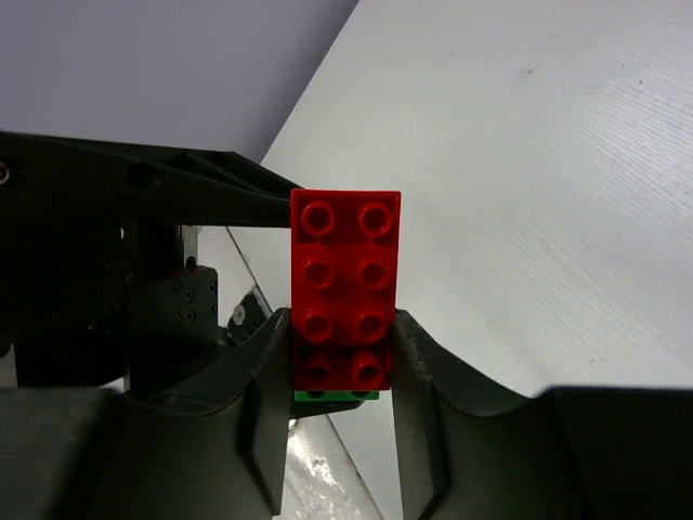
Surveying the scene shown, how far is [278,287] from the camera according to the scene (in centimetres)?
59.6

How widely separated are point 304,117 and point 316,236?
52.8cm

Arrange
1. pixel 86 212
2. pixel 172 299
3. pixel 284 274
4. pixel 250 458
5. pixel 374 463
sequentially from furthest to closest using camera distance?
pixel 284 274 > pixel 374 463 > pixel 172 299 > pixel 86 212 > pixel 250 458

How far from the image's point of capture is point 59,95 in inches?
20.43

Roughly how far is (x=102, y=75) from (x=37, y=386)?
0.508 m

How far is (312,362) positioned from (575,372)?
28.6cm

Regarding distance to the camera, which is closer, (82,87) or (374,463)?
(374,463)

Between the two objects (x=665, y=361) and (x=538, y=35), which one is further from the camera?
(x=538, y=35)

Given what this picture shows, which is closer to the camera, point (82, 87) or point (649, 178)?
point (649, 178)

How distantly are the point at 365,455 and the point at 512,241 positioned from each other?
27.1 centimetres

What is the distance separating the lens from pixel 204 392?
7.6cm

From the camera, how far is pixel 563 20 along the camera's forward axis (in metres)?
0.382

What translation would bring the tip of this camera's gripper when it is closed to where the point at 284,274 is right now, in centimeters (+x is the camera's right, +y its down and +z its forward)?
(-8.1, 0.2, 44.4)

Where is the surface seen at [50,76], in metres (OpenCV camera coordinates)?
(-0.347, -0.216, 0.501)

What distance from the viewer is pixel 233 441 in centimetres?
6.1

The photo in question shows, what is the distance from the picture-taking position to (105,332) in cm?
16.3

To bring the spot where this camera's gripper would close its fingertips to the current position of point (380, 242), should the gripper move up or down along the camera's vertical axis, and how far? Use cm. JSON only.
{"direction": "up", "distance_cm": 2.6}

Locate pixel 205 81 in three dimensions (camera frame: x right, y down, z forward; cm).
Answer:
(-19.2, -24.6, 59.2)

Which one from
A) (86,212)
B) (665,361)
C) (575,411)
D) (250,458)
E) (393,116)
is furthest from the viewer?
(393,116)

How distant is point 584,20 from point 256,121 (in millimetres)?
462

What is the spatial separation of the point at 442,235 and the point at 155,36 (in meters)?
0.429

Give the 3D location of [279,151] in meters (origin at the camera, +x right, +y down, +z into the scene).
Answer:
(-0.095, -0.161, 0.643)

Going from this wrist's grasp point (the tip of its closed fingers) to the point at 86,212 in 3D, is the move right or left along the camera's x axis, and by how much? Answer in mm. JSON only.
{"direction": "left", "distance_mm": 74}

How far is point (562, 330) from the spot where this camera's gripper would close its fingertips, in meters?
0.268

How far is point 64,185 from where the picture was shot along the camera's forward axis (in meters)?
0.118

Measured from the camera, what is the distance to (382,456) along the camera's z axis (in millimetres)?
441

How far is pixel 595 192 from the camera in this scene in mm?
344
